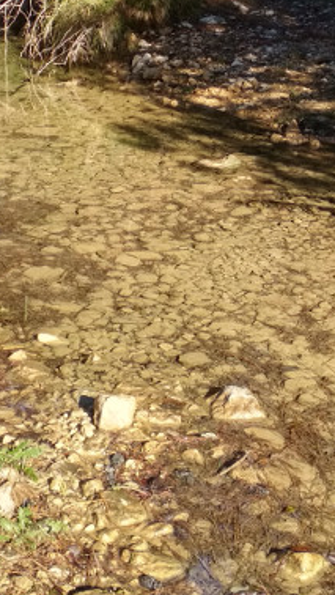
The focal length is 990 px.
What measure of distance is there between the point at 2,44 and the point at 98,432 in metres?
7.96

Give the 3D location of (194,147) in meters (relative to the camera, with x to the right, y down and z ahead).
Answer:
(0.19, -1.07, 7.04)

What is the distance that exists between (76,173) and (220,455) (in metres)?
3.30

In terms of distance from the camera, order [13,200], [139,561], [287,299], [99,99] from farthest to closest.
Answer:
[99,99], [13,200], [287,299], [139,561]

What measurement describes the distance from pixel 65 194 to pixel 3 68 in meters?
4.21

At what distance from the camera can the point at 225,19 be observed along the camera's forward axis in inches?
406

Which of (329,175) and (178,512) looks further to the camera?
(329,175)

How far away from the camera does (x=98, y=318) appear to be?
4460 mm

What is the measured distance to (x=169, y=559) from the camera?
10.0ft

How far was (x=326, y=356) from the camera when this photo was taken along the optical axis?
4.23 m

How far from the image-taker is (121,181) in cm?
630

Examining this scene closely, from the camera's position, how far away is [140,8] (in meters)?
9.82

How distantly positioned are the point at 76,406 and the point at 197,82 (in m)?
5.34

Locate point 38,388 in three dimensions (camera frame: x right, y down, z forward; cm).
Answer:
(-49, 34, 387)

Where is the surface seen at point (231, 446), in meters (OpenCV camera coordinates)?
(0.22, 0.51, 3.59)

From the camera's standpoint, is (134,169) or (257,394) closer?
(257,394)

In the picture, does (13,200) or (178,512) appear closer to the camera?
(178,512)

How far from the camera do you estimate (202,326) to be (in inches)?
175

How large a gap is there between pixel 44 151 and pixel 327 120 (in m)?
2.14

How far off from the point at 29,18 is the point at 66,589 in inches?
277

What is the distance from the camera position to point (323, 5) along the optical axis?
1071cm

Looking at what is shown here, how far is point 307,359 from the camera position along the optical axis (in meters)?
4.20

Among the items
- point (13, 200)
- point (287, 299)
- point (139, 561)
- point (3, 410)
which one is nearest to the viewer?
point (139, 561)
